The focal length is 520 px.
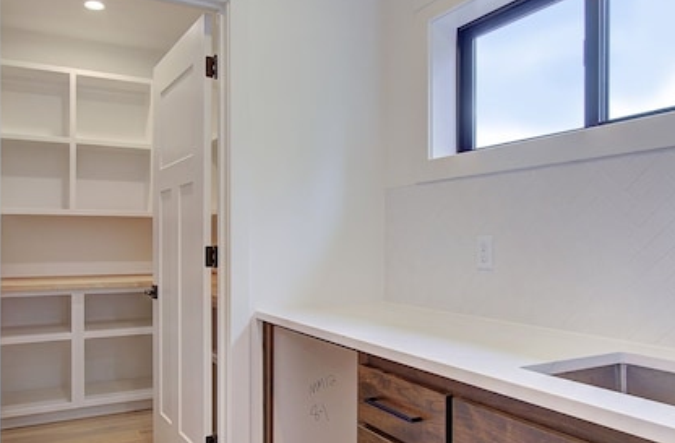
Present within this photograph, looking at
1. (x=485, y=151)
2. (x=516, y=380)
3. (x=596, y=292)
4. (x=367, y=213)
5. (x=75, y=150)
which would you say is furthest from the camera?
(x=75, y=150)

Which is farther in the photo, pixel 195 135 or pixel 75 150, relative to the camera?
pixel 75 150

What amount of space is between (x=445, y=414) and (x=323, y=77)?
58.5 inches

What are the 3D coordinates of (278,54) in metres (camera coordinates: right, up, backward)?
(-0.24, 0.65, -2.07)

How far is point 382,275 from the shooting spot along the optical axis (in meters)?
2.31

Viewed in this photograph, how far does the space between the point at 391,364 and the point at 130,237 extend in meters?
2.86

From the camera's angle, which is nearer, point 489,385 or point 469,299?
point 489,385

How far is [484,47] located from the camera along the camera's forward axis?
214cm

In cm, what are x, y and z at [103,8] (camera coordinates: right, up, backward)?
(-138, 125, -303)

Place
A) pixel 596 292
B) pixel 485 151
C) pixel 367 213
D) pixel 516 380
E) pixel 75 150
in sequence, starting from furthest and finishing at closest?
pixel 75 150, pixel 367 213, pixel 485 151, pixel 596 292, pixel 516 380

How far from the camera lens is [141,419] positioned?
3.18 m

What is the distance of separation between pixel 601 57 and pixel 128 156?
9.94ft

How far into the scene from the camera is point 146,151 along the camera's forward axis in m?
3.64

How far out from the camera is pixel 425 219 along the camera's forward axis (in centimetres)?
210

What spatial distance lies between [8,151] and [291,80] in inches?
89.0

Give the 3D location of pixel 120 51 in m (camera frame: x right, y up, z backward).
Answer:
(-1.53, 1.20, -3.62)

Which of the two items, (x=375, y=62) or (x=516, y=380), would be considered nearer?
(x=516, y=380)

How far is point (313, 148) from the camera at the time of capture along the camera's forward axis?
2155 mm

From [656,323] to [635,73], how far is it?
719 millimetres

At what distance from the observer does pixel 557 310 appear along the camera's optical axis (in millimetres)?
1631

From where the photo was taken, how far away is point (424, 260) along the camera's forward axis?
2.10 meters

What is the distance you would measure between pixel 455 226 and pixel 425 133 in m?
0.40

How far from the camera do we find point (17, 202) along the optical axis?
3.27 meters
